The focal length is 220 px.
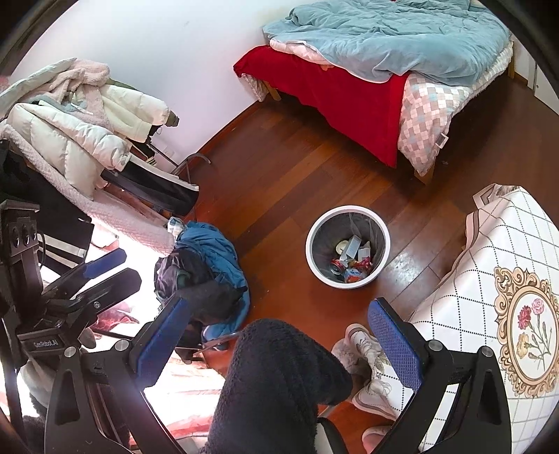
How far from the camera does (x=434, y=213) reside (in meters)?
0.72

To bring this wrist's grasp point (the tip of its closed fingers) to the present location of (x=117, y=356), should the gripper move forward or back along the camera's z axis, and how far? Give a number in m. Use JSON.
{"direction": "back", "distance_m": 0.073}

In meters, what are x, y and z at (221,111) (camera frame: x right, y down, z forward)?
(-0.466, -1.039, 1.525)

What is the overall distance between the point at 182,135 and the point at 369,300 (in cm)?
172.1

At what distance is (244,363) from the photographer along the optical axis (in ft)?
1.13

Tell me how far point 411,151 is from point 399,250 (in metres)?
0.38

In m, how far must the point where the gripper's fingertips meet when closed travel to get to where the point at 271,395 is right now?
0.29

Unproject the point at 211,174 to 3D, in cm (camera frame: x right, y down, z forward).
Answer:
(-49.3, -46.8, 151.0)

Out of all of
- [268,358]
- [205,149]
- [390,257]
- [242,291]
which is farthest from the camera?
[205,149]

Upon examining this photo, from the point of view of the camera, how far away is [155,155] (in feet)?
4.62

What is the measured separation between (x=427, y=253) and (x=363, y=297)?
30.4 centimetres

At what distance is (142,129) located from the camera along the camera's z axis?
0.83 metres

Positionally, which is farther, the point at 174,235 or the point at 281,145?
the point at 281,145

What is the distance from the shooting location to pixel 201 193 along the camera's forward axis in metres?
1.48

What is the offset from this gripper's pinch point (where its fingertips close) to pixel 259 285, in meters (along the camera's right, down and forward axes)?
(-0.088, 0.181, 0.840)

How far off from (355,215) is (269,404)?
0.55 meters

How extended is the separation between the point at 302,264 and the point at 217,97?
57.20 inches

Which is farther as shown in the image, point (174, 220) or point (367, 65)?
point (174, 220)

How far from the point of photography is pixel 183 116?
138.8cm

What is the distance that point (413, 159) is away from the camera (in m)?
0.62

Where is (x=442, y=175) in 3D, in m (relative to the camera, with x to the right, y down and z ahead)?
(0.752, -0.285, 0.747)

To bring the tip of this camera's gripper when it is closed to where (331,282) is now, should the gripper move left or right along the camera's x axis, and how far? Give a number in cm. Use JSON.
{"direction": "right", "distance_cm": 14.4}

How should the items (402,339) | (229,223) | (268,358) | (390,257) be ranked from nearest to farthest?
(402,339) → (268,358) → (390,257) → (229,223)

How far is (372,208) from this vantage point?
0.86m

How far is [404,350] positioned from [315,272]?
0.53 metres

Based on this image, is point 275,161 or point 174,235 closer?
point 174,235

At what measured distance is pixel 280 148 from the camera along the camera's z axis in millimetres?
1270
